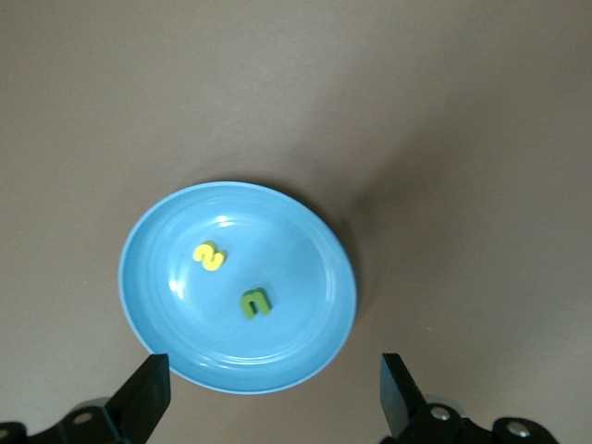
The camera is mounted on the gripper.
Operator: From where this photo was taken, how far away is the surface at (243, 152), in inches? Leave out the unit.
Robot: 11.3
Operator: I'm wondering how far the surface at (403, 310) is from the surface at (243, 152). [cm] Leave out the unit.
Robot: 19.5
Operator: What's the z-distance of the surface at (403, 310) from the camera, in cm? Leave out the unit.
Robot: 31.9
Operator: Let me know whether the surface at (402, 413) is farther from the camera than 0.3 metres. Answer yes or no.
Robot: no
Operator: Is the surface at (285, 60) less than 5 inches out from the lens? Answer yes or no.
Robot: no
